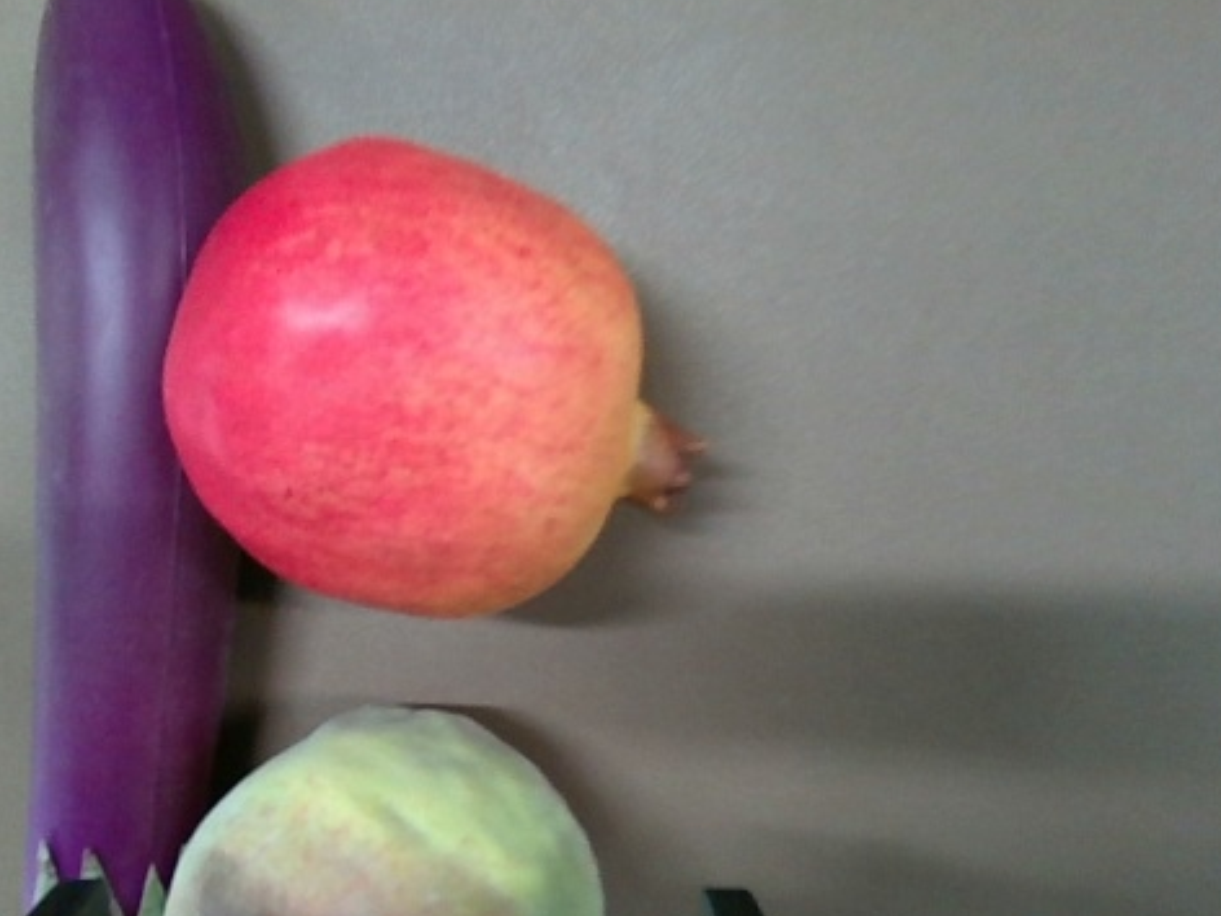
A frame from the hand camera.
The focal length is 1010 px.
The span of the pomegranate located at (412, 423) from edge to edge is 2.9 inches.
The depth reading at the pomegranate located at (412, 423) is 5.3 inches.
